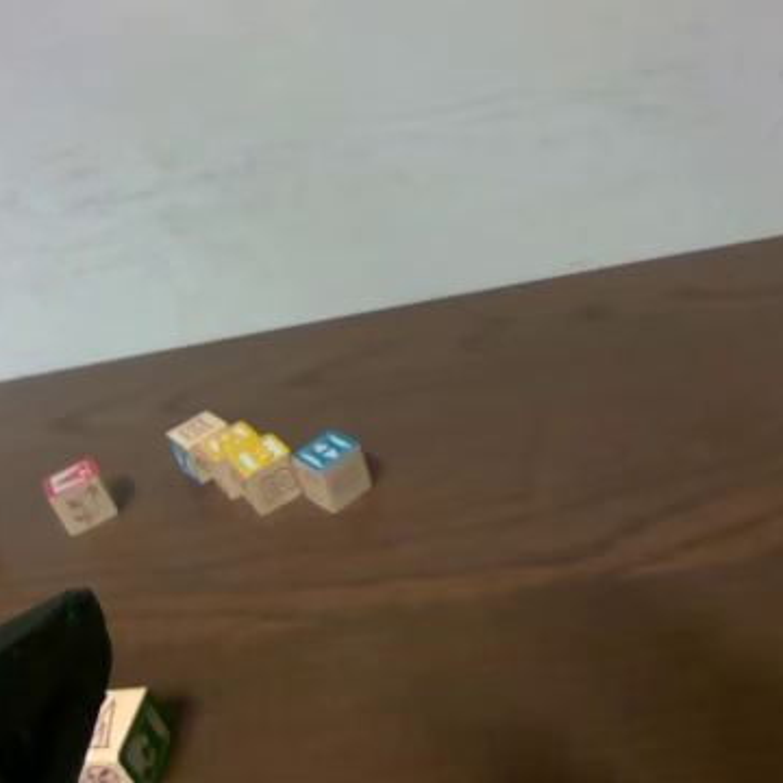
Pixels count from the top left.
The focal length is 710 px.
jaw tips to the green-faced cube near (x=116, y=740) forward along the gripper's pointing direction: 10.7 centimetres
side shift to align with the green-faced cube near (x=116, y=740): 11.9 centimetres to the left
